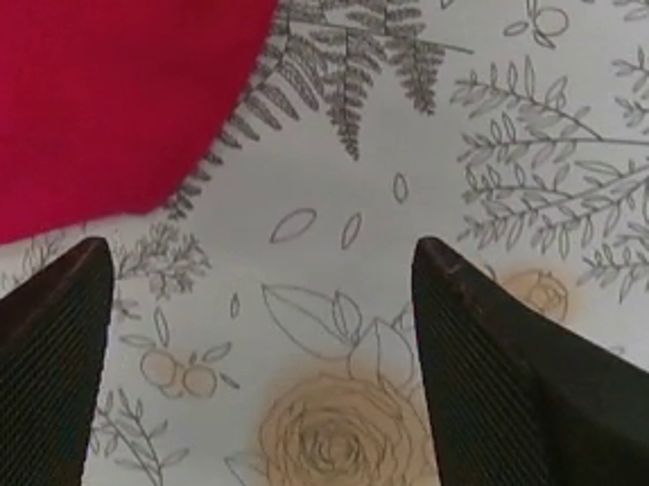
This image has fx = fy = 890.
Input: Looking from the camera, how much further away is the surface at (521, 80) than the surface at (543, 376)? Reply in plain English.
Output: Compared with the surface at (543, 376), the surface at (521, 80) is farther from the lens by 4.0 in.
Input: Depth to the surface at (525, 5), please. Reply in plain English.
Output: From where the picture was taken, the surface at (525, 5) is about 7.5 in away.
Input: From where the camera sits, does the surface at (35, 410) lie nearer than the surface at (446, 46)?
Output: yep
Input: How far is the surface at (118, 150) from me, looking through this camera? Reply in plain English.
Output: The surface at (118, 150) sits 7.8 in from the camera.
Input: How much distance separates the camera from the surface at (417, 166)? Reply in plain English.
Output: The depth of the surface at (417, 166) is 7.9 in.
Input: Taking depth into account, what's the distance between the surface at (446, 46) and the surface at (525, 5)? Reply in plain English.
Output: The distance separating the surface at (446, 46) and the surface at (525, 5) is roughly 0.7 in.
